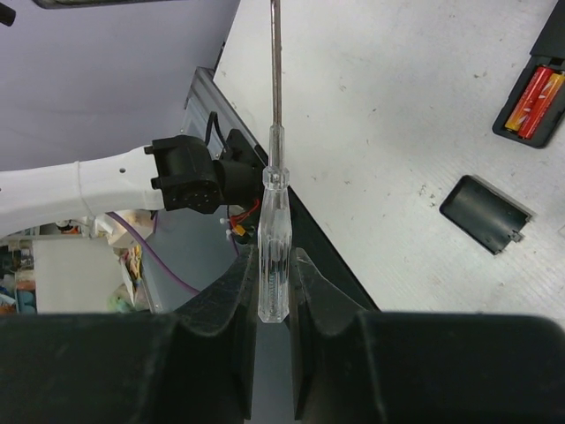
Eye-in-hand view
- Which half of the picture would contain the open black remote, right or left, after a flip that keeps the left and right edges where they are?
A) left
B) right
- B) right
- If you cut the photo in half but wanted to keep the open black remote, which half would you keep, right or left?
A) left
B) right
- B) right
